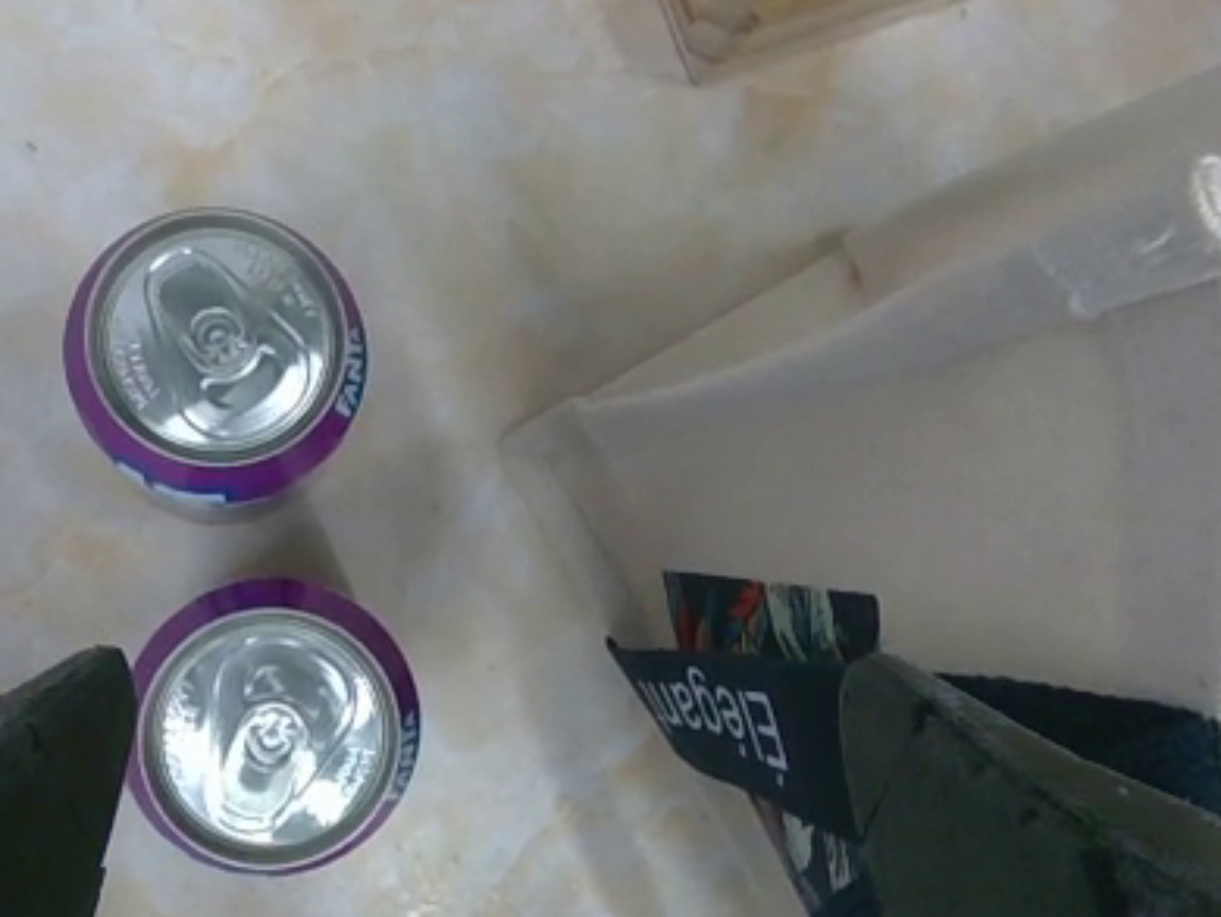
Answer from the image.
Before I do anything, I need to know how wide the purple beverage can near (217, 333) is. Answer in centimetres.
~6.3 centimetres

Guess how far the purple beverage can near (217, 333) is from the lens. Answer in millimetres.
~254 millimetres

